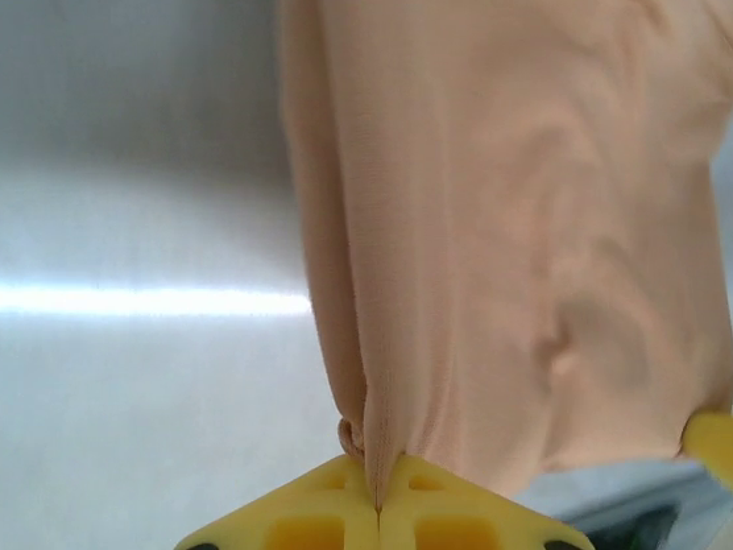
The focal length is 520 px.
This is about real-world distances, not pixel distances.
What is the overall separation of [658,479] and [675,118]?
347 millimetres

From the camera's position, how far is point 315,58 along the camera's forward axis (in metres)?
0.126

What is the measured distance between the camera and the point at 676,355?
22.5cm

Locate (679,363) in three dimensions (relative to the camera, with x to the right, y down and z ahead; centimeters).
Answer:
(13.9, 3.9, 22.4)

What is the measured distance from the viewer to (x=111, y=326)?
137 mm

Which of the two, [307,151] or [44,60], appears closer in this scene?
[44,60]

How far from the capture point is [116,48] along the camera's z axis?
0.111m

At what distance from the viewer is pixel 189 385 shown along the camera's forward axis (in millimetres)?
157

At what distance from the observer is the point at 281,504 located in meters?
0.072

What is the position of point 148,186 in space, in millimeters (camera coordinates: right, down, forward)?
(-53, -21, 127)

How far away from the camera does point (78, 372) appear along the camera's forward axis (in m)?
0.138

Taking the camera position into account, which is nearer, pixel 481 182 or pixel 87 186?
pixel 87 186

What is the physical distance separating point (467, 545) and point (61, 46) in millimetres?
119

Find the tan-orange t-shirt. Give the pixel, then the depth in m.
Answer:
(514, 210), 0.183 m

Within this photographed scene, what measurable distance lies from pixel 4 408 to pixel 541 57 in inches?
7.26

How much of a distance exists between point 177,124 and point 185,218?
0.93 inches

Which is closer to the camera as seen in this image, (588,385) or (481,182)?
(481,182)

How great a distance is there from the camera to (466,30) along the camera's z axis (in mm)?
149
